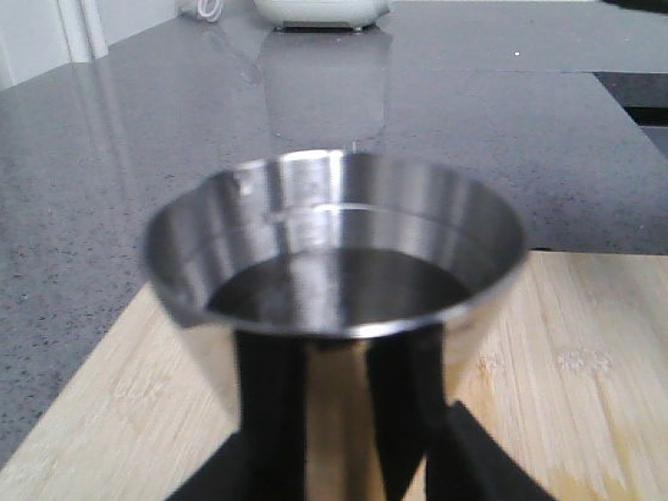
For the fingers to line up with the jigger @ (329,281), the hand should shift 0.2in to the left.
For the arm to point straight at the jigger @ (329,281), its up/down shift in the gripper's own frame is 1.5in up.
